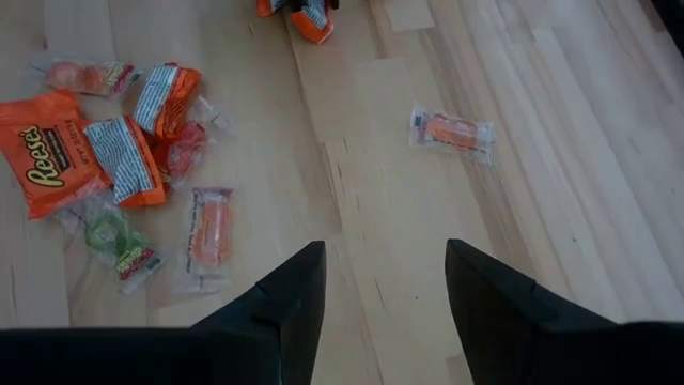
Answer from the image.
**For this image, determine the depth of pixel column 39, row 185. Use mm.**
~223 millimeters.

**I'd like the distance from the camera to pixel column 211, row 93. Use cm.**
~27.3 centimeters.

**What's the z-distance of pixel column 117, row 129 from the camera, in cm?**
~23.5 centimeters.

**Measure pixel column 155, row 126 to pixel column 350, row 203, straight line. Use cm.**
~14.7 centimeters.

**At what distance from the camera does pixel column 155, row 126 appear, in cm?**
~23.8 centimeters.

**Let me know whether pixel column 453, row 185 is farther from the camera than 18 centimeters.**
Yes.

